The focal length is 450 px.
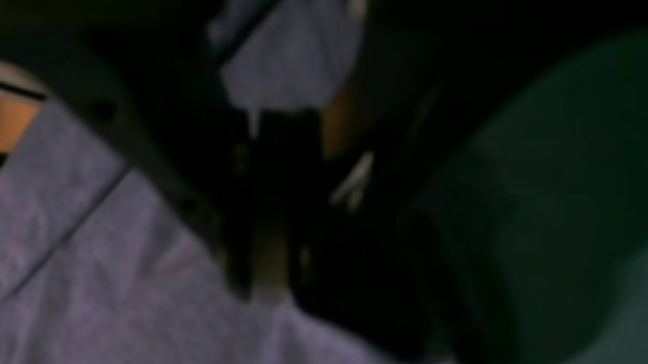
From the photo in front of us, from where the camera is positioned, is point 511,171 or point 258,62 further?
point 258,62

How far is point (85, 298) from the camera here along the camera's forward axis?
0.788 ft

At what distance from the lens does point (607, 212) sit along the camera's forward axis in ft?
0.377

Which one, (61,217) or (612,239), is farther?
(61,217)

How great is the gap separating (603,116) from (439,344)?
68mm

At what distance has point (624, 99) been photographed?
118mm

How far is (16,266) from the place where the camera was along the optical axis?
0.281 metres

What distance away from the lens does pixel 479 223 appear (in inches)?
5.09

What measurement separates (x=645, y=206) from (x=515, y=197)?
25 mm

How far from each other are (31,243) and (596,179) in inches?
11.52

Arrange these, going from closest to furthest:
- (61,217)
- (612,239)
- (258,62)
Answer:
1. (612,239)
2. (258,62)
3. (61,217)

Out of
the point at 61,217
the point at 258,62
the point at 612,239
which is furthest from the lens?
the point at 61,217

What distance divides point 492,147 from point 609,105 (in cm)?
2.5

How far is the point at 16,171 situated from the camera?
0.299 meters

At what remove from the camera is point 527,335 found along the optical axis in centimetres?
11.8

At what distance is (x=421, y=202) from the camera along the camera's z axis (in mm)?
140

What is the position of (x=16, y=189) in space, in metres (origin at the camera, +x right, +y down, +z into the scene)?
(-0.210, 0.006, 0.300)

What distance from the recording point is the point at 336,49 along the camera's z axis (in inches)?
6.76

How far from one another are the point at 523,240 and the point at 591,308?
0.021 meters

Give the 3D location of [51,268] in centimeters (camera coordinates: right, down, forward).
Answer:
(-16.7, 5.3, 26.5)

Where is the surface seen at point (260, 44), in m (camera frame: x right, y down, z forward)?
(-0.027, -0.058, 0.197)

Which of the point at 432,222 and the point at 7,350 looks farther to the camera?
the point at 7,350

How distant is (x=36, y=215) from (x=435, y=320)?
26.4cm
